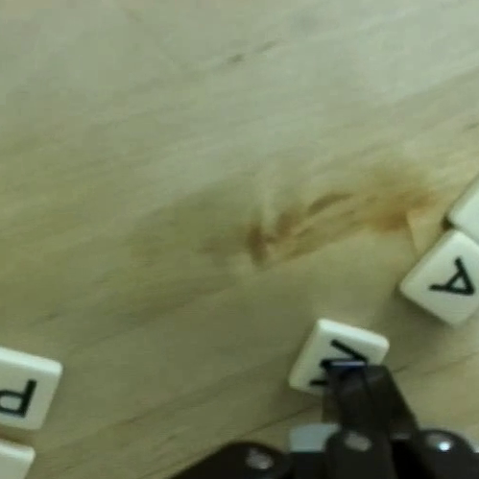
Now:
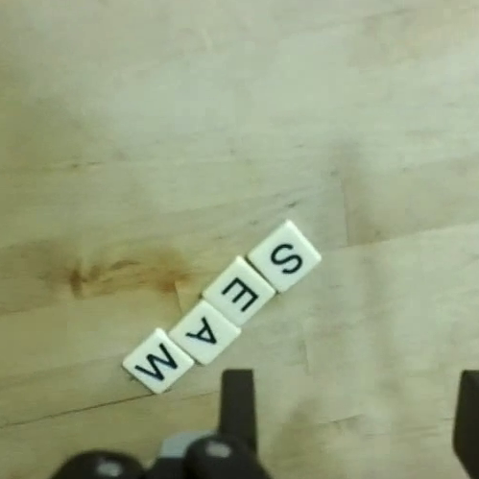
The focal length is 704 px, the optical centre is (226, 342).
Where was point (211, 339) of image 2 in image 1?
[467, 288]
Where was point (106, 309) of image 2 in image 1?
[306, 275]
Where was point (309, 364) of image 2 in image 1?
out of view
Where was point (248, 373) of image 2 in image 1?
moved
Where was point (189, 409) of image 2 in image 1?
[437, 384]
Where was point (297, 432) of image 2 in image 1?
out of view
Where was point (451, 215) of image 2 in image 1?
out of view
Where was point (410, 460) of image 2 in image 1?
out of view
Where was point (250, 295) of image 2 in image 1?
out of view
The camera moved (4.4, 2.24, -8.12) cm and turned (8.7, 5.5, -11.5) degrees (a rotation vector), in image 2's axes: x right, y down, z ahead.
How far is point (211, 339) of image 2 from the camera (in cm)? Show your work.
Same point in image 1: (467, 288)
Lens distortion: small
With the camera's turn undone = (467, 288) rotated by (-8.7, -5.5, 11.5) degrees = (390, 436)
Parallax in x = 390 − 211 = 179 px
Pixels from centre = 390 − 226 = 164 px
Depth = (focal length × move right − pixels from centre × move ahead) ÷ parallax = (704 × 4.4 − 164 × (-8.12)) ÷ 179 = (3097.6 − (-1331.68)) ÷ 179 = 4429.28 ÷ 179 = 24.7 cm
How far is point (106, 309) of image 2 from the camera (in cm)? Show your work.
Same point in image 1: (306, 275)
Lens distortion: small
With the camera's turn undone = (306, 275) rotated by (-8.7, -5.5, 11.5) degrees = (239, 392)
Parallax in x = 239 − 106 = 133 px
Pixels from centre = 239 − 226 = 13 px
Depth = (focal length × move right − pixels from centre × move ahead) ÷ parallax = (704 × 4.4 − 13 × (-8.12)) ÷ 133 = (3097.6 − (-105.56)) ÷ 133 = 3203.16 ÷ 133 = 24.1 cm
